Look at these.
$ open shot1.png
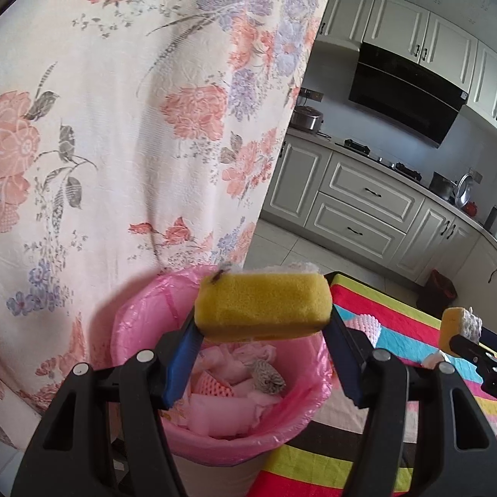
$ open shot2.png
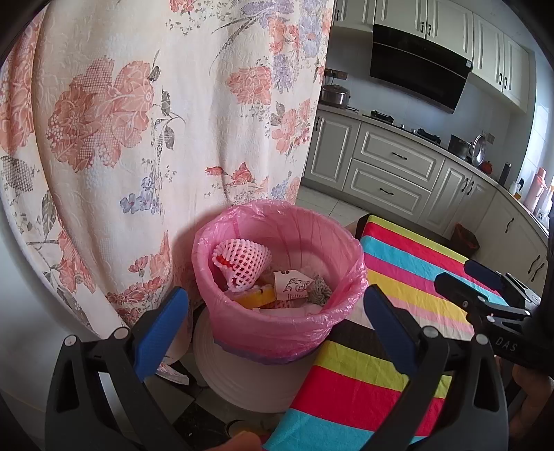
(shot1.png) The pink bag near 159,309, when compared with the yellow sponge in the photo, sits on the left.
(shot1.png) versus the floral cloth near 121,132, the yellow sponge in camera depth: closer
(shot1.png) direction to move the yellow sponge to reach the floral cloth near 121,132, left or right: left
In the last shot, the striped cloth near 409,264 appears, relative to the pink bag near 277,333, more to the right.
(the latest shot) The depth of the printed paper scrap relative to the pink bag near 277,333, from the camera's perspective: farther.
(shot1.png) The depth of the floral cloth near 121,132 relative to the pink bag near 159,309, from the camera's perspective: closer.
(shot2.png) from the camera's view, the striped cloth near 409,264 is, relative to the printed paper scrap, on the right.
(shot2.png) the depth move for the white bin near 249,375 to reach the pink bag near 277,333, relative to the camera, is closer
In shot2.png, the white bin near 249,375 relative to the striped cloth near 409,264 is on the left.
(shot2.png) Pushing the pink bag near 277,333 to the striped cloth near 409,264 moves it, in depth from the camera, farther
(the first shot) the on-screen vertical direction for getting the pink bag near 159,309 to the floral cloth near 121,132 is up
